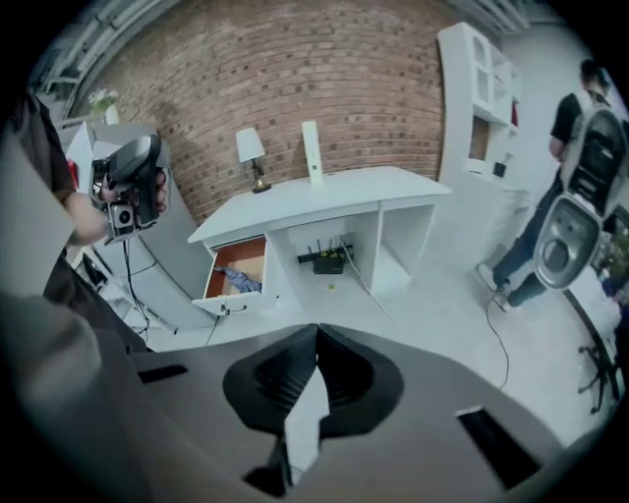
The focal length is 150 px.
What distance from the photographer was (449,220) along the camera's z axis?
1.047 m

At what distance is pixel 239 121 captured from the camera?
0.709m

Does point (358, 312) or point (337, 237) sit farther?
point (337, 237)

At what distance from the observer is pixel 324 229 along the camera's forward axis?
1205mm

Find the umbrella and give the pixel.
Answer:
[242,281]

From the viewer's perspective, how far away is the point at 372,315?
890 mm

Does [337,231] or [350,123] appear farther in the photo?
[337,231]

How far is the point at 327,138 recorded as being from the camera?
0.862m

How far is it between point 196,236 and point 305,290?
0.824 meters

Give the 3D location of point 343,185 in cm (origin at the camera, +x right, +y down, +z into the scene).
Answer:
(13.5, -33.2, 71.2)

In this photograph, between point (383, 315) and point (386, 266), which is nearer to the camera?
point (383, 315)

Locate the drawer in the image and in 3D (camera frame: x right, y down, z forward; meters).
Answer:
(233,262), at (-0.472, 0.070, 0.774)

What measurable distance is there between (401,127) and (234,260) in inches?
57.94

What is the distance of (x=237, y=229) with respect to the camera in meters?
0.562

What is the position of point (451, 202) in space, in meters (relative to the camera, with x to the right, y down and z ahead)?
(1.155, -0.409, 0.980)

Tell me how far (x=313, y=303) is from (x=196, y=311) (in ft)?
2.814

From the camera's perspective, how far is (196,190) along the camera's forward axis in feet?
3.011

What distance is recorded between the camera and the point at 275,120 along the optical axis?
0.750 metres

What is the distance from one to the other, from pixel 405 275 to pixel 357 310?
48.1 cm
